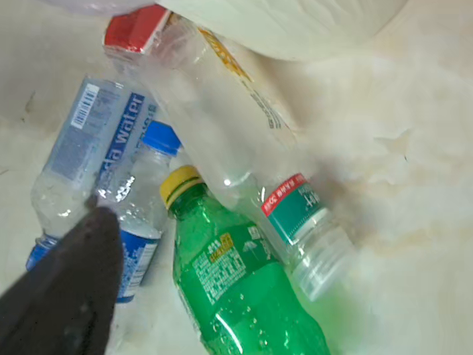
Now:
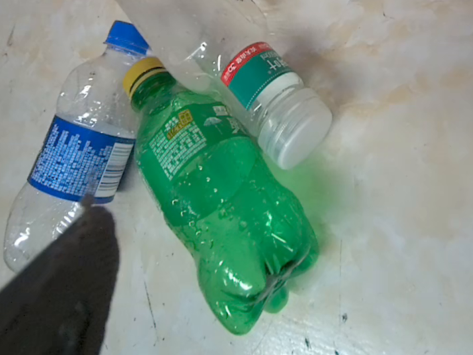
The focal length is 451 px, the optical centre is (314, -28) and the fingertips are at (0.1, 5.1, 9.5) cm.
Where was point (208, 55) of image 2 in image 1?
[250, 184]
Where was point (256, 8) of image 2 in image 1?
[290, 132]
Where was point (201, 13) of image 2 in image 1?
[243, 134]
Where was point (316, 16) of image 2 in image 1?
[342, 146]
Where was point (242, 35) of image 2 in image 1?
[282, 166]
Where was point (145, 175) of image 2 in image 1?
[185, 292]
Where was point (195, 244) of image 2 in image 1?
out of view
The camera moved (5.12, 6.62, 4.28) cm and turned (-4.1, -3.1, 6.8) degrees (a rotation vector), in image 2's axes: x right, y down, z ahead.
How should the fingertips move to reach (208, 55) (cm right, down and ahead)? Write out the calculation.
Match in image 1: (250, 184)
Lens distortion: small, but non-square pixels can throw off triangulation
Depth by eye ≈ 26.9 cm
Right of the camera ≈ -6.4 cm
Down from the camera ≈ 4.6 cm
From the fingertips = (right, down, depth) − fingertips = (-6.4, 4.6, 26.9) − (0.1, 5.1, 9.5) = (-6.5, -0.5, 17.4) cm
Between the fingers? no
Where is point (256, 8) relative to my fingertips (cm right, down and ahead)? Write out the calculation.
Match in image 1: (290, 132)
Lens distortion: small, but non-square pixels can throw off triangulation
Depth by eye ≈ 30.0 cm
Right of the camera ≈ -3.9 cm
Down from the camera ≈ 2.2 cm
From the fingertips = (right, down, depth) − fingertips = (-3.9, 2.2, 30.0) − (0.1, 5.1, 9.5) = (-4.0, -2.9, 20.5) cm
Between the fingers? no
